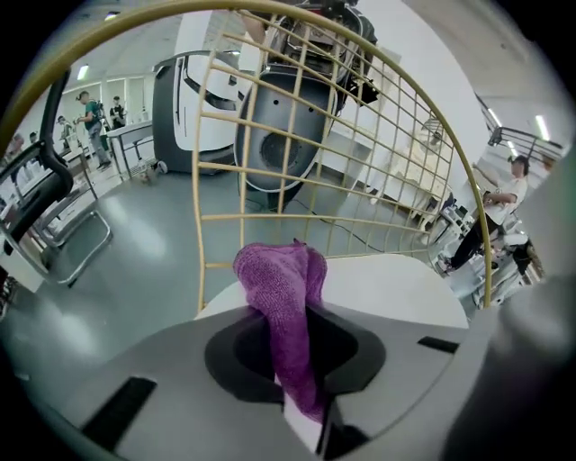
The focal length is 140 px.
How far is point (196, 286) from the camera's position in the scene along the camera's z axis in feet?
1.645

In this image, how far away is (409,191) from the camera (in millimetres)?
1693

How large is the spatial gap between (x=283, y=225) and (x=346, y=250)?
454mm

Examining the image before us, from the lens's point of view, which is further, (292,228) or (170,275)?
(292,228)

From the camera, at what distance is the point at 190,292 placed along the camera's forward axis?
1.569ft

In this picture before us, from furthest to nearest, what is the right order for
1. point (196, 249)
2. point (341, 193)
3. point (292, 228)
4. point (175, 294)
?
point (341, 193)
point (292, 228)
point (196, 249)
point (175, 294)

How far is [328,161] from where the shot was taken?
190.2 cm

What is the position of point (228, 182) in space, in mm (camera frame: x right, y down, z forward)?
(-539, -438, 1092)

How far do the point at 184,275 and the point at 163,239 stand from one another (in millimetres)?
283

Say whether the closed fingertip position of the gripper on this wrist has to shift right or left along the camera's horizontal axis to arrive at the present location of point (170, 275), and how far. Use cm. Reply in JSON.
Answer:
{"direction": "left", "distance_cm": 55.4}

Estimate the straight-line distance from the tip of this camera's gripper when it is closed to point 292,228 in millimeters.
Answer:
793

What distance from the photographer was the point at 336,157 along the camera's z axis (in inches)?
71.68

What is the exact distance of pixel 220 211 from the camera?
841mm

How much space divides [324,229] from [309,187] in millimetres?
612

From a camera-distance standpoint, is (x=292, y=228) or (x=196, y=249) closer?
(x=196, y=249)

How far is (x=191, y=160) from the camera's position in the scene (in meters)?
0.917

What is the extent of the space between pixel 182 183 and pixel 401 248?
210.3 cm

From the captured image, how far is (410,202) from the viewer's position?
69.91 inches

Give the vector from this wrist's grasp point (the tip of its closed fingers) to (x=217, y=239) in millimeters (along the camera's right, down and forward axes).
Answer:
(-405, -16, 584)

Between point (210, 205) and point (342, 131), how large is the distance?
1.381 metres

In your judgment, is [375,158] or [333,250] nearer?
[333,250]

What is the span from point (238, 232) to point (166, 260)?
41.2cm

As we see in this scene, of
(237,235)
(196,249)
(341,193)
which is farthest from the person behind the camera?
(341,193)

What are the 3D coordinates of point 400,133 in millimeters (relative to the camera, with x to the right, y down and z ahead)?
(1434, -1276, 1228)

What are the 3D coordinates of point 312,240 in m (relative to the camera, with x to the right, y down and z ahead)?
(0.146, 0.054, 0.852)

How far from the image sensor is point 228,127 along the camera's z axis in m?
1.002

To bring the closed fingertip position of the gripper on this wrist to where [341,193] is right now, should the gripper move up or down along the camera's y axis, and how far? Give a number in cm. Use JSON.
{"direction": "up", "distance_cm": 51.9}
